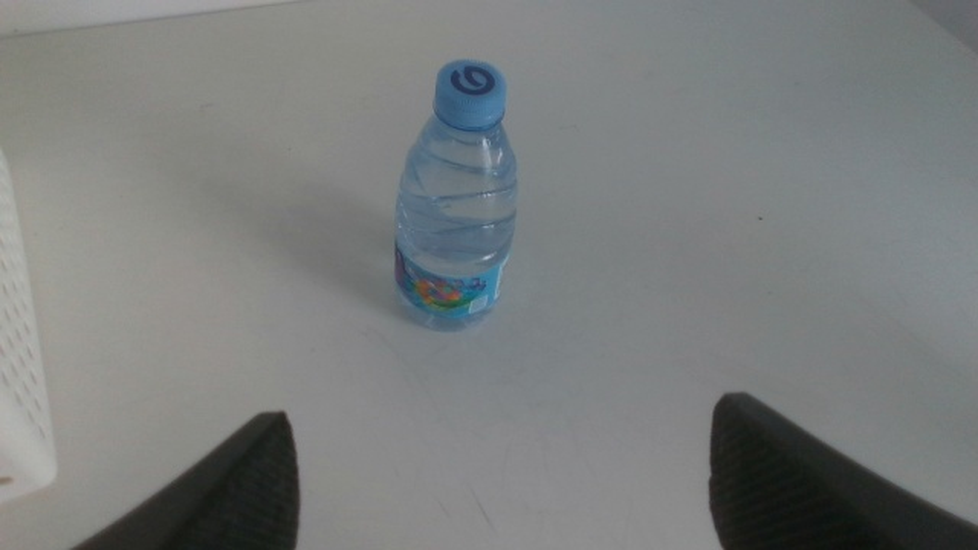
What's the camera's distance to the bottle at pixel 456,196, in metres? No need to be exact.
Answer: around 0.32 m
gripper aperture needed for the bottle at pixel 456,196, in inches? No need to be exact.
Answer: around 2 in
